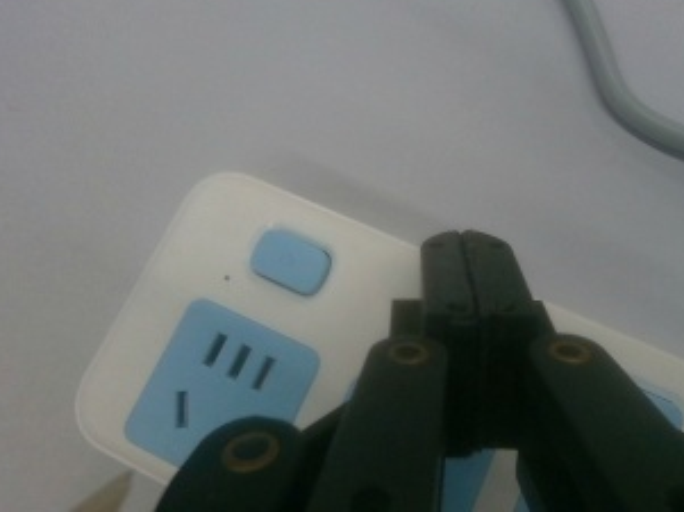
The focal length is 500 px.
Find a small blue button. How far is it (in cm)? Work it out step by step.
Location: (289, 260)
Opposite edges: (257, 244), (327, 279)
Span in pixels = sqrt((327 - 257)^2 + (279 - 244)^2) = 78 px
True span: about 1.8 cm
Depth = focal length * true span / span in pixels = 500 * 1.8 / 78 = 11.5 cm
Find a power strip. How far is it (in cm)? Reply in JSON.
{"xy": [255, 315], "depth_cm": 11.3}
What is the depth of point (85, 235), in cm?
14.9
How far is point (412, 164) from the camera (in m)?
0.152
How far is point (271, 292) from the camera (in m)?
0.115
